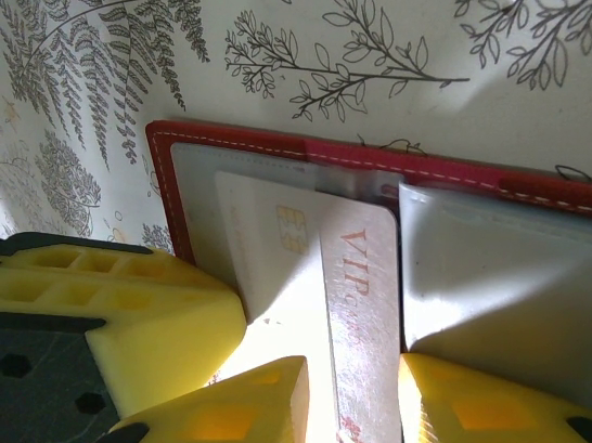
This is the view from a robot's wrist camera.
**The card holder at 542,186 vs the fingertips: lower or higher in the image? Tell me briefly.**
The card holder at 542,186 is higher in the image.

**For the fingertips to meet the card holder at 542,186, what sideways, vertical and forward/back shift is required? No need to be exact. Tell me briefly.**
About 0.03 m right, 0.05 m up and 0.01 m back.

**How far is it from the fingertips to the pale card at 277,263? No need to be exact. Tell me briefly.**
Approximately 0.04 m.

